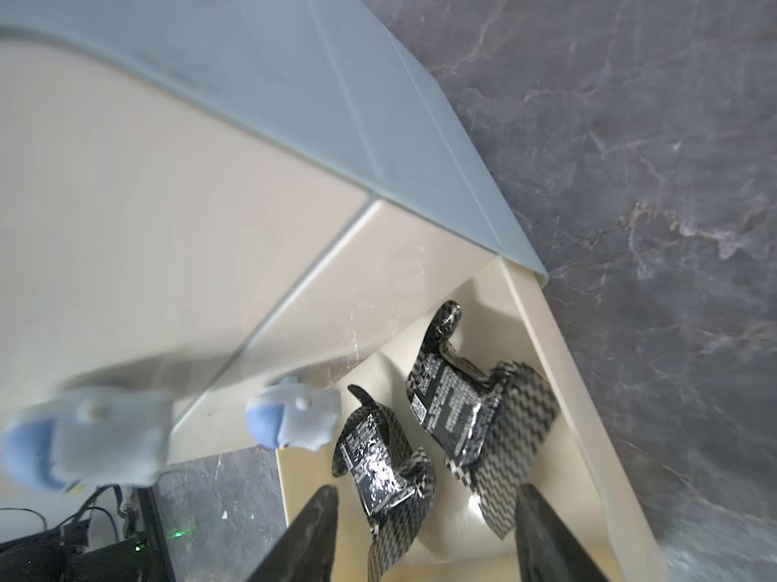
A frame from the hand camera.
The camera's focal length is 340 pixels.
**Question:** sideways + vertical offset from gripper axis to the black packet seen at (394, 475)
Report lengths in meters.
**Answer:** left by 0.017, down by 0.062

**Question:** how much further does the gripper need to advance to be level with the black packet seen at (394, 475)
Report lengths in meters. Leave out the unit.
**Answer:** 0.055

